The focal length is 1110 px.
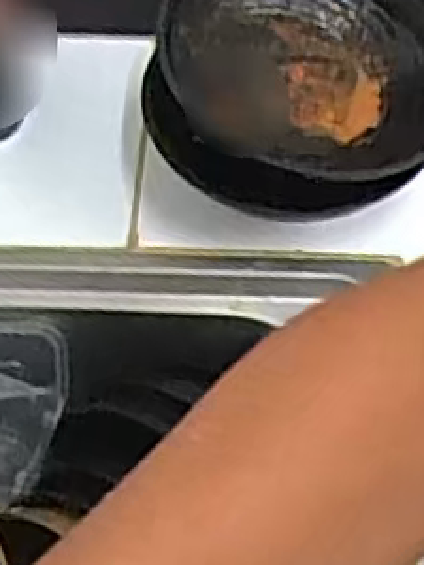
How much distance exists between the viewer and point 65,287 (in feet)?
2.204

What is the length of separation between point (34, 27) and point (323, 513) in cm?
46.9

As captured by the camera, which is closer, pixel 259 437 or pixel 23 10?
pixel 259 437

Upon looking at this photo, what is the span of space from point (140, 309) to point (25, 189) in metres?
0.121

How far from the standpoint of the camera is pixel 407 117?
649 millimetres

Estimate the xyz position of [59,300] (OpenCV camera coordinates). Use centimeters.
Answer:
(-9.3, 1.1, 67.4)

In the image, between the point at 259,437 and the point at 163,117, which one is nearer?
the point at 259,437

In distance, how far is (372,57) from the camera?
2.180 ft

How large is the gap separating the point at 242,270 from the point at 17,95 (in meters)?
0.196

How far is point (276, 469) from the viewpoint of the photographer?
338 mm

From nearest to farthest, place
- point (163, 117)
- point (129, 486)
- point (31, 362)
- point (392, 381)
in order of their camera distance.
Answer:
1. point (392, 381)
2. point (129, 486)
3. point (163, 117)
4. point (31, 362)

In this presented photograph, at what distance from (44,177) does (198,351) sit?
0.521ft

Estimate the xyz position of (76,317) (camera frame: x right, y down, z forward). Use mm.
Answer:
(-82, 21, 675)

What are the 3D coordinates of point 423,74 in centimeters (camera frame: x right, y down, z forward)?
(12.5, -12.4, 65.6)

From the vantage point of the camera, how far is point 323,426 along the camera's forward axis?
33.5 centimetres

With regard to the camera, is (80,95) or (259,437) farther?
(80,95)

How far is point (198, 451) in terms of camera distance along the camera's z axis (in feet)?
1.164

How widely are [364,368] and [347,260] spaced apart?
0.335 metres

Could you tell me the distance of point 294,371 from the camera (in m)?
0.348

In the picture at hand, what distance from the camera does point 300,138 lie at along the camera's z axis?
63.7 cm

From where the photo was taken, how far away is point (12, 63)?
72.4 cm

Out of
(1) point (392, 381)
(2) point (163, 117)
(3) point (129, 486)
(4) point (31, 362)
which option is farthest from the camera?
(4) point (31, 362)

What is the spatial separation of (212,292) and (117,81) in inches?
7.19
